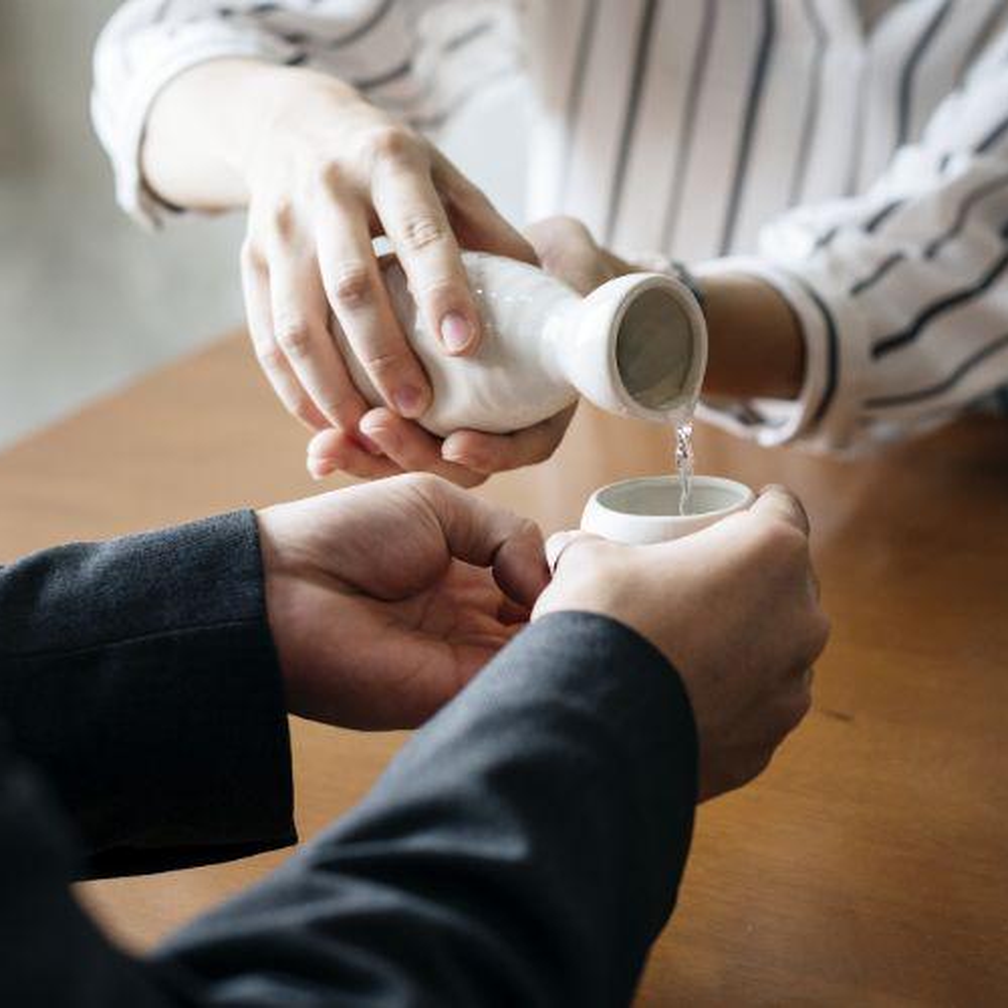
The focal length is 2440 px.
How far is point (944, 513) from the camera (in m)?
0.982
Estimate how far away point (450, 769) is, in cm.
57.8
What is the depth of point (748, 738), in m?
0.652
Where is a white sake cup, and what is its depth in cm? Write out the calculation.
Position in the image: (660, 509)
Edge pixels: (579, 521), (754, 494)
Apparent size = √((754 - 579)² + (521 - 494)²) = 177 px
Real size ≈ 5.4 cm
Depth = focal length · real size / apparent size = 2440 · 5.4 / 177 = 74.4 cm
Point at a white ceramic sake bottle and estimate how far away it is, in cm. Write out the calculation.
Position in the image: (555, 349)
Edge pixels: (345, 353), (704, 345)
Apparent size = √((704 - 345)² + (353 - 345)²) = 359 px
Real size ≈ 11.2 cm
Depth = focal length · real size / apparent size = 2440 · 11.2 / 359 = 76.1 cm
